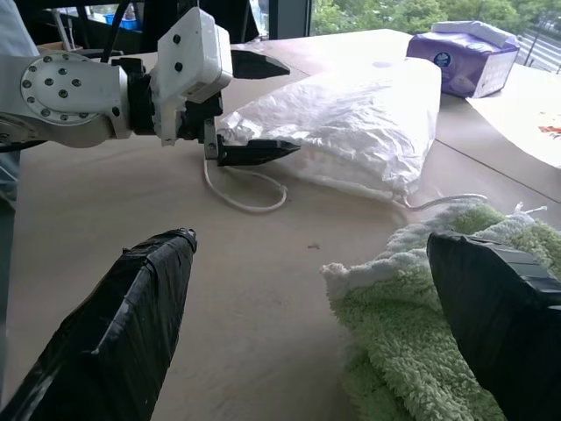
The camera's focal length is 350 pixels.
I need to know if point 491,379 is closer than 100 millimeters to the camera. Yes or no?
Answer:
yes
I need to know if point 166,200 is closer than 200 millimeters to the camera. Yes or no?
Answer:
no
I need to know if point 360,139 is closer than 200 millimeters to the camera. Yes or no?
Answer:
no
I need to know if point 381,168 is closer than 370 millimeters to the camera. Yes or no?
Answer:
yes
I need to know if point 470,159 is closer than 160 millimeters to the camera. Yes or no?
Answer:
no
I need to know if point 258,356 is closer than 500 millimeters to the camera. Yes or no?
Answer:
yes
